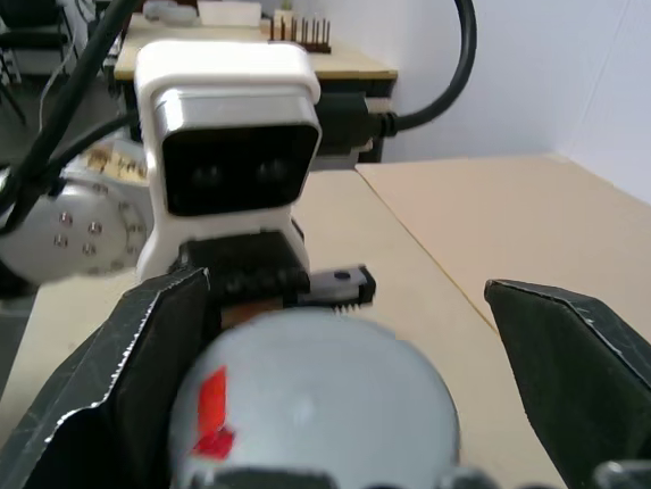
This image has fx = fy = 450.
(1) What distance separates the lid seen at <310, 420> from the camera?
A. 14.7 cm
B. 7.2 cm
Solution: B
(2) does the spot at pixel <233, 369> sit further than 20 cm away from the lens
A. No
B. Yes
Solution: A
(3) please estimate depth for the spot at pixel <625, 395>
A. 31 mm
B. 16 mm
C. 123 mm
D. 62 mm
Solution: D
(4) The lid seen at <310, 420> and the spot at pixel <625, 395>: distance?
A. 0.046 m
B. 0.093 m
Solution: A
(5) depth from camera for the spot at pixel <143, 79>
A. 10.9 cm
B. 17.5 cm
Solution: A
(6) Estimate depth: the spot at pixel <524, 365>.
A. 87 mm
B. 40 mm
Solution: A
